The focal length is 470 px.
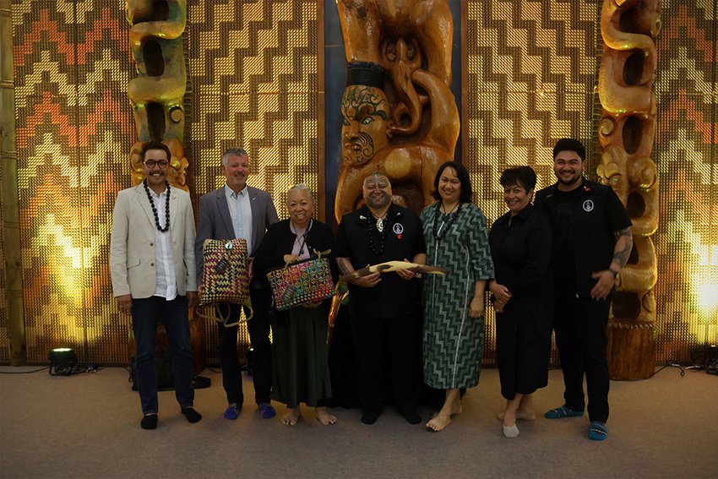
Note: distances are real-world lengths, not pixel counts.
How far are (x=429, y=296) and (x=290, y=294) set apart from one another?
0.94 metres

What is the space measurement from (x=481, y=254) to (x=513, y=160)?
1915 millimetres

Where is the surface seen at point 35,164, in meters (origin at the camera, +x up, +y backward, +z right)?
(0.76, -4.77, -3.29)

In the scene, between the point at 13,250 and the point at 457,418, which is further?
the point at 13,250

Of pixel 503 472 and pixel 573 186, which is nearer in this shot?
pixel 503 472

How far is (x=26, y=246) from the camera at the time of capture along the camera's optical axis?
4.79 meters

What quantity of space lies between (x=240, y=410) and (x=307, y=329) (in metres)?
0.85

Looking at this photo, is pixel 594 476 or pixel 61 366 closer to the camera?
pixel 594 476

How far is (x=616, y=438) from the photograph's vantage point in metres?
3.04

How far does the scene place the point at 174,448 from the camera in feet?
9.66

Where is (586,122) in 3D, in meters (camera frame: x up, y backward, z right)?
(1.15, -4.62, 2.24)

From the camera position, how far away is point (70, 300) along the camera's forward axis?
478 cm

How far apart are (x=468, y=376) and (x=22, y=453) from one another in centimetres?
286

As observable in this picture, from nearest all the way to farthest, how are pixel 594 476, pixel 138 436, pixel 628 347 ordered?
1. pixel 594 476
2. pixel 138 436
3. pixel 628 347

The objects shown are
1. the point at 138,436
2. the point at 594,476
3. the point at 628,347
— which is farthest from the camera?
the point at 628,347

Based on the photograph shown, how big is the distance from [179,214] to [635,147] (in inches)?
160

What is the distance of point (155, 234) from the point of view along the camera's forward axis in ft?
10.5

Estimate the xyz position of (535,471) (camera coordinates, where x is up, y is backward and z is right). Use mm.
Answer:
(-1308, -2646, 997)

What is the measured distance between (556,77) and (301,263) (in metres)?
3.27

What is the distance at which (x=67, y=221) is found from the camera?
188 inches

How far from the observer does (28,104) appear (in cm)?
477

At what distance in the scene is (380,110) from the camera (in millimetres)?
4117

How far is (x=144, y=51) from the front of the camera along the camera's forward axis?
14.4 feet
